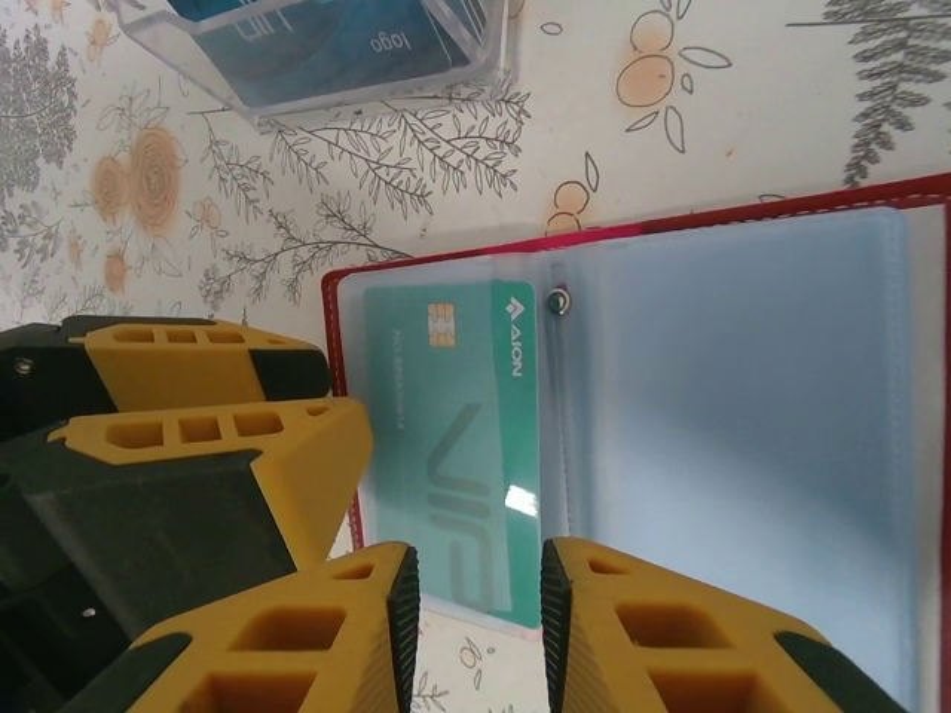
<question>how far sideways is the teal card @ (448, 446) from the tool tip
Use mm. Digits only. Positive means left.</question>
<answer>8</answer>
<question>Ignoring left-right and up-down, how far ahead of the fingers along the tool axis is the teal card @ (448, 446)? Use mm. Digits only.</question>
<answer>62</answer>
